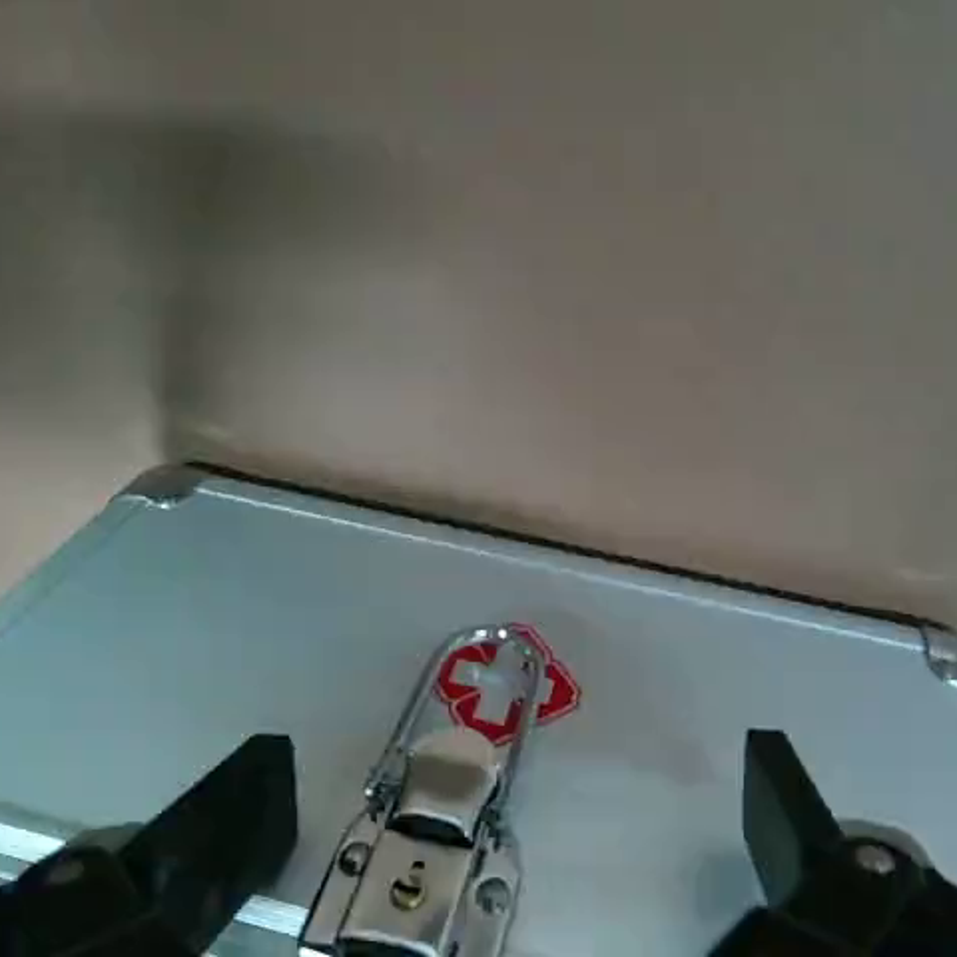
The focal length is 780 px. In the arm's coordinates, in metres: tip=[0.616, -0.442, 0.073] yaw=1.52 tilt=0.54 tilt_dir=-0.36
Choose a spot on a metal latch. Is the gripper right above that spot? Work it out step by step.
Metal latch: at (431, 830)
Where the gripper would land: (522, 740)
Error right in the image ≈ -0.010 m
Error up in the image ≈ 0.003 m
Image right, in the arm's axes = (cos(yaw), sin(yaw)) = (cos(1.52), sin(1.52)) = (0.051, 0.999)
Image up, in the arm's axes = (-sin(yaw), cos(yaw)) = (-0.999, 0.051)
Move = error right × image right + error up × image up = -0.010 × (0.051, 0.999) + 0.003 × (-0.999, 0.051) = (-0.004, -0.010) m
Goal = tip + move = (0.616, -0.442) + (-0.004, -0.010) = (0.612, -0.452) m
Length of the move = √((-0.004)² + (-0.010)²) = 0.011 m
Lined up (within 0.02 m)? 0.011 < 0.02, so yes
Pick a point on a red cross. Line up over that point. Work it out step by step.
Red cross: at (503, 680)
Where the gripper would land: (522, 740)
Error right in the image ≈ -0.008 m
Error up in the image ≈ -0.002 m
Image right, in the arm's axes = (cos(yaw), sin(yaw)) = (cos(1.52), sin(1.52)) = (0.051, 0.999)
Image up, in the arm's axes = (-sin(yaw), cos(yaw)) = (-0.999, 0.051)
Move = error right × image right + error up × image up = -0.008 × (0.051, 0.999) + (-0.002) × (-0.999, 0.051) = (0.002, -0.008) m
Goal = tip + move = (0.616, -0.442) + (0.002, -0.008) = (0.618, -0.450) m
Length of the move = √(0.002² + (-0.008)²) = 0.008 m
Lined up before the move (within 0.02 m)? 0.008 < 0.02, so yes
